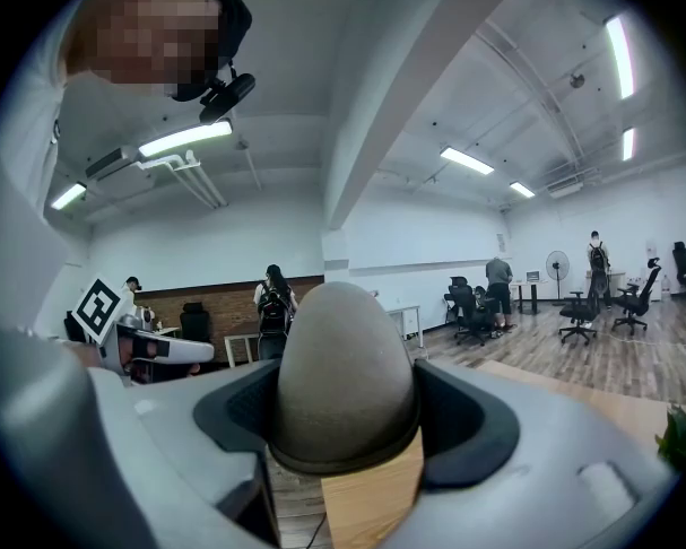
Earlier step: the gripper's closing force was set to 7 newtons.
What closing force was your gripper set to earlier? The gripper's closing force was set to 7 newtons.
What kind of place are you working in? It is a large indoor room with white walls, wood-look flooring, desks and office chairs.
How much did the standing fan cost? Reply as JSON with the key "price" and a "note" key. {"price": null, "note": "The photo can't show what the fan cost."}
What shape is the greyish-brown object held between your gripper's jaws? Rounded, like an egg or dome
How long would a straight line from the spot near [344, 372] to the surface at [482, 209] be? 5.73 meters.
